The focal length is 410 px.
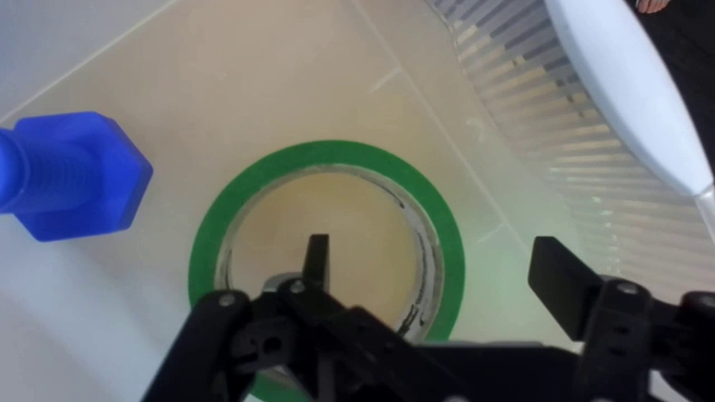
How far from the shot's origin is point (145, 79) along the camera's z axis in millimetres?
161

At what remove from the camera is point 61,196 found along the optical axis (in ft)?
0.413

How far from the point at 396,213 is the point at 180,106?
0.099 metres

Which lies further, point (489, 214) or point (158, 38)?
point (489, 214)

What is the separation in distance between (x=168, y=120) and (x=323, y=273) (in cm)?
9.2

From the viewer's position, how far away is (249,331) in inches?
4.29

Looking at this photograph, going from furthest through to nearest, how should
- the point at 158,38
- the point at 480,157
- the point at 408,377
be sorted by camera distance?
the point at 480,157 → the point at 158,38 → the point at 408,377

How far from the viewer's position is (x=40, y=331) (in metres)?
0.164

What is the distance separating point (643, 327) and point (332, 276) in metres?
0.114

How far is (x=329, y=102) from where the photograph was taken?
172mm

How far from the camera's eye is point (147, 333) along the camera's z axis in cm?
17.1

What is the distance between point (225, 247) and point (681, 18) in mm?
1656

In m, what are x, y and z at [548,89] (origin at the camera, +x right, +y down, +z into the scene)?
(0.064, -0.038, 0.136)

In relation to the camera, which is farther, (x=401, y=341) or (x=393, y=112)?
(x=393, y=112)

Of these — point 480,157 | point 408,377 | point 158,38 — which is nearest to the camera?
point 408,377

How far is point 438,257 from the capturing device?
0.156 meters

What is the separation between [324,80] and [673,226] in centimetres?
13.7

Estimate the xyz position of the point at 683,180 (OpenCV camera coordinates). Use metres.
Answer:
(0.094, -0.006, 0.118)

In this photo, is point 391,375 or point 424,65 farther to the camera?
point 424,65

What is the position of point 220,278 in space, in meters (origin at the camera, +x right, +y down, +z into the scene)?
(-0.049, 0.027, 0.147)

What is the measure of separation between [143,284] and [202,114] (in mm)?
74

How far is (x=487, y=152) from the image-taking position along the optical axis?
182 mm

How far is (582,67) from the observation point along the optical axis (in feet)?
0.372
